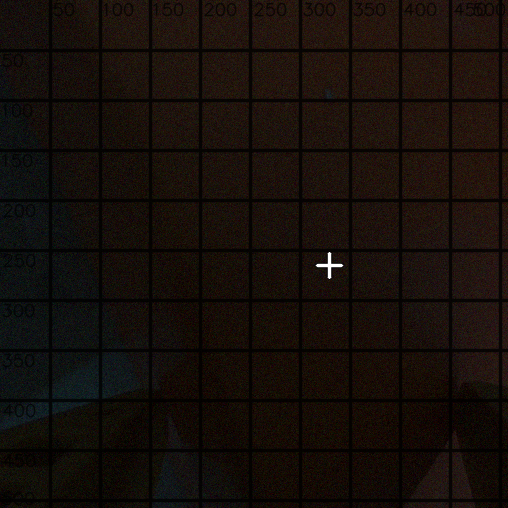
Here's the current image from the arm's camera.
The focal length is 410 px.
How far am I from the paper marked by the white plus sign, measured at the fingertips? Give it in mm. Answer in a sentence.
The straight-line distance between the gripper tips and the paper marked by the white plus sign is 38 mm.
